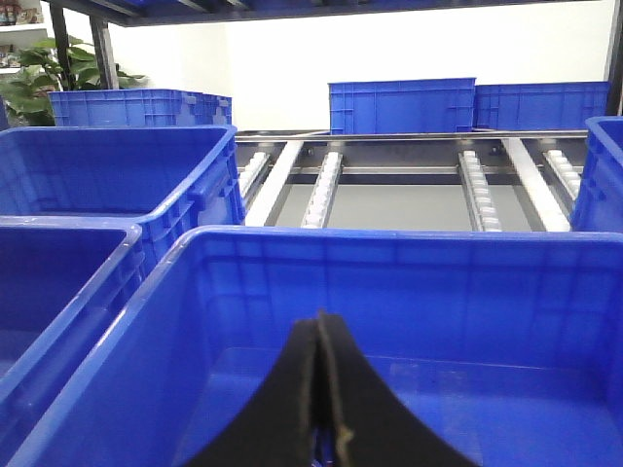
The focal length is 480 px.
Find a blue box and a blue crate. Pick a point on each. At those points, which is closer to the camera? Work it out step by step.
Blue box: at (548, 106), depth ≈ 166.1 cm
Blue crate: at (422, 106), depth ≈ 141.8 cm
Depths: 141.8 < 166.1
Closer: blue crate
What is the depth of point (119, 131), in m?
0.804
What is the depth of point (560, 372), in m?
0.500
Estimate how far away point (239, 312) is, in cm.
53.4
